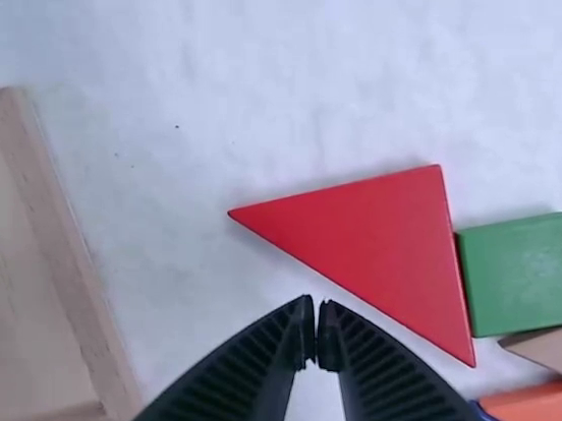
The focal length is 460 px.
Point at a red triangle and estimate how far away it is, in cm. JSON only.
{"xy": [375, 239], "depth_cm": 15.5}
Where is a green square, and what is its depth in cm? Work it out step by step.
Pixel: (519, 273)
Opposite edges: (513, 220), (533, 329)
Apparent size = √((533 - 513)² + (329 - 220)²) = 111 px
True size ≈ 3.8 cm
Distance from the camera = focal length × true size / apparent size = 460 × 3.8 / 111 = 15.7 cm
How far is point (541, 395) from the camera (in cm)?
16.4
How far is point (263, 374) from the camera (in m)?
0.104
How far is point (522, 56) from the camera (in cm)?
15.0
